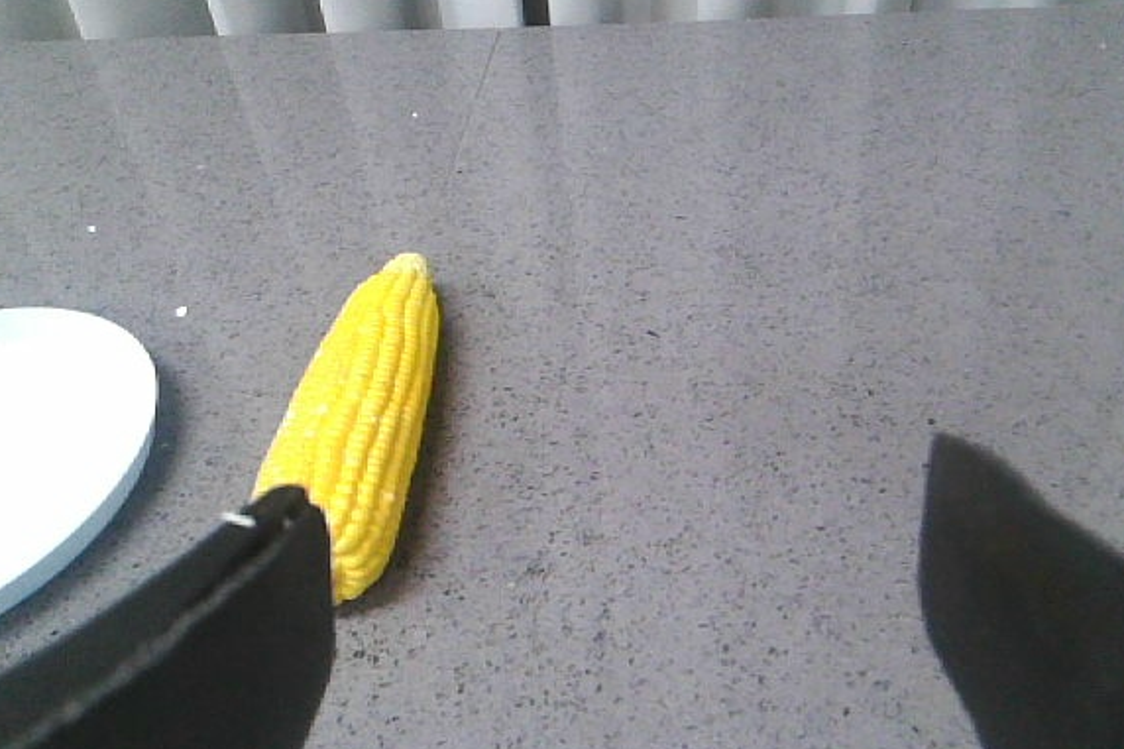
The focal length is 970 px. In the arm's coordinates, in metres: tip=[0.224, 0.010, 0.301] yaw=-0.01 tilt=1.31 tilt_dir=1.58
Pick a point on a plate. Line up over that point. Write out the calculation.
Plate: pixel (71, 374)
Going straight down, the gripper lands: below the picture
Gap right in the picture ≈ -0.261 m
Gap up in the picture ≈ 0.253 m
Picture right, in the arm's axes = (cos(yaw), sin(yaw)) = (cos(-0.01), sin(-0.01)) = (1.000, -0.010)
Picture up, in the arm's axes = (-sin(yaw), cos(yaw)) = (0.010, 1.000)
Move = gap right × picture right + gap up × picture up = -0.261 × (1.000, -0.010) + 0.253 × (0.010, 1.000) = (-0.258, 0.256) m
Target = tip + move = (0.224, 0.010) + (-0.258, 0.256) = (-0.034, 0.266) m
Length of the move = √((-0.258)² + 0.256²) = 0.363 m
Lined up before moving (within 0.02 m)? 0.363 ≥ 0.02, so no
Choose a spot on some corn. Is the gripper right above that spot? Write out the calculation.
Corn: pixel (350, 431)
Going straight down, the gripper lands: below the picture
Gap right in the picture ≈ -0.110 m
Gap up in the picture ≈ 0.171 m
Picture right, in the arm's axes = (cos(yaw), sin(yaw)) = (cos(-0.01), sin(-0.01)) = (1.000, -0.010)
Picture up, in the arm's axes = (-sin(yaw), cos(yaw)) = (0.010, 1.000)
Move = gap right × picture right + gap up × picture up = -0.110 × (1.000, -0.010) + 0.171 × (0.010, 1.000) = (-0.108, 0.172) m
Target = tip + move = (0.224, 0.010) + (-0.108, 0.172) = (0.116, 0.182) m
Length of the move = √((-0.108)² + 0.172²) = 0.203 m
Lined up (within 0.02 m)? 0.203 ≥ 0.02, so no
